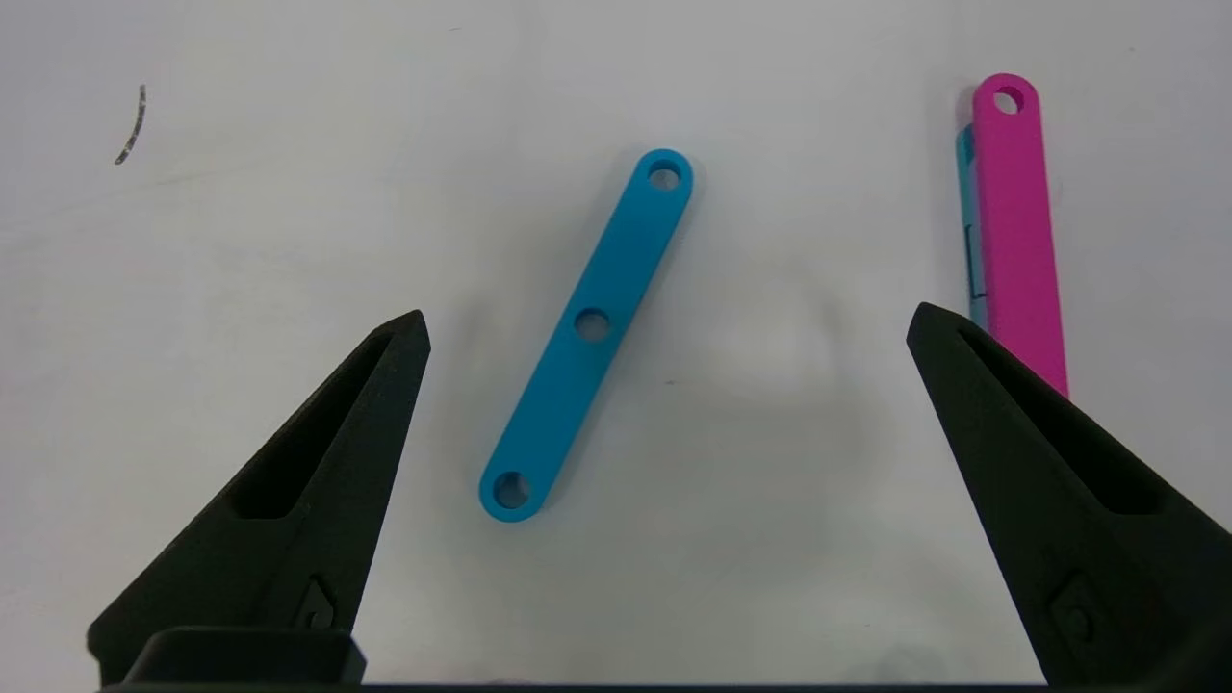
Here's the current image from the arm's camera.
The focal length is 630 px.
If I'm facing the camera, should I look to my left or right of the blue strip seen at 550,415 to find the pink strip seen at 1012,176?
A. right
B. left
B
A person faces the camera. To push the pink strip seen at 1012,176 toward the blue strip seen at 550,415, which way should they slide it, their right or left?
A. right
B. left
A
